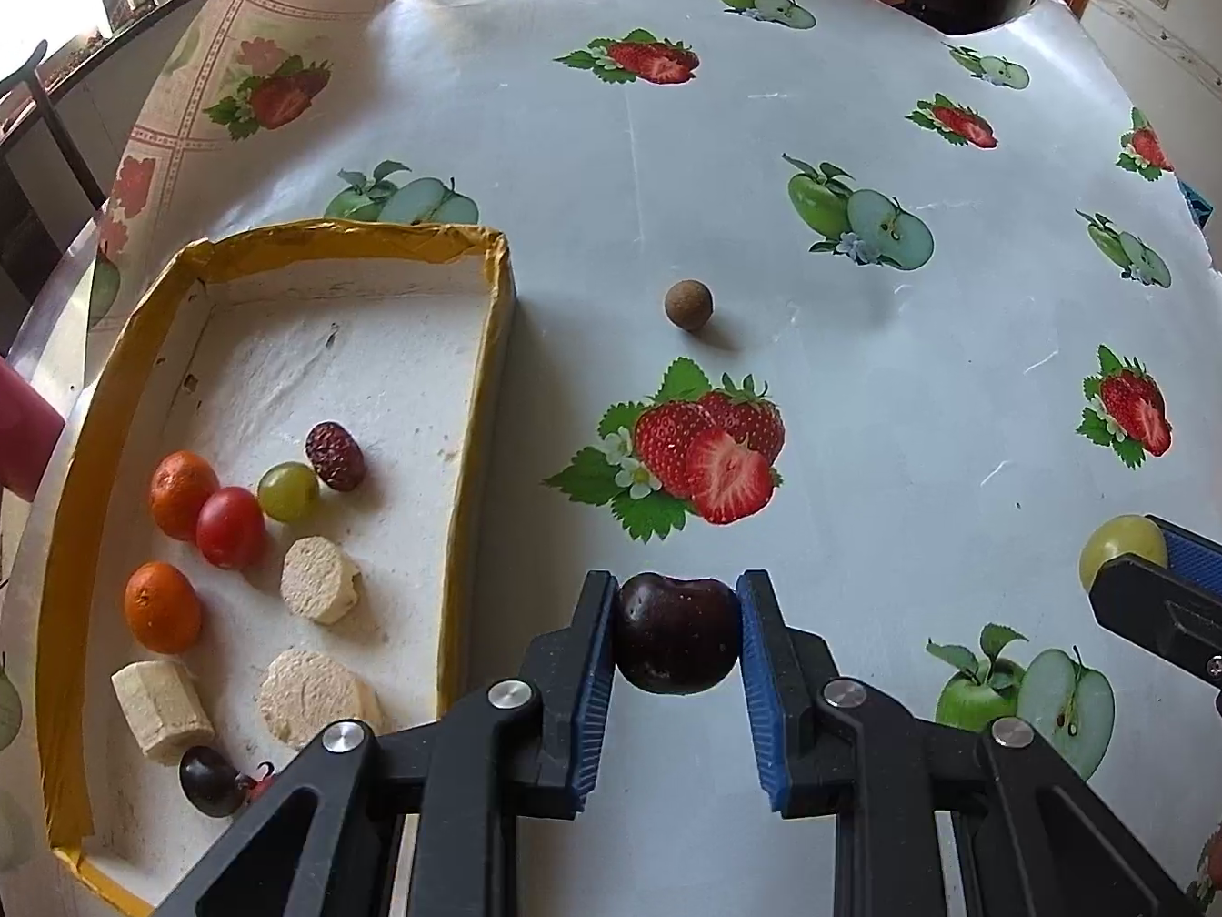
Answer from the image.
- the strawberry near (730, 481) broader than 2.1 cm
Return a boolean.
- true
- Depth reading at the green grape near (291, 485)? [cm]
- 17.4 cm
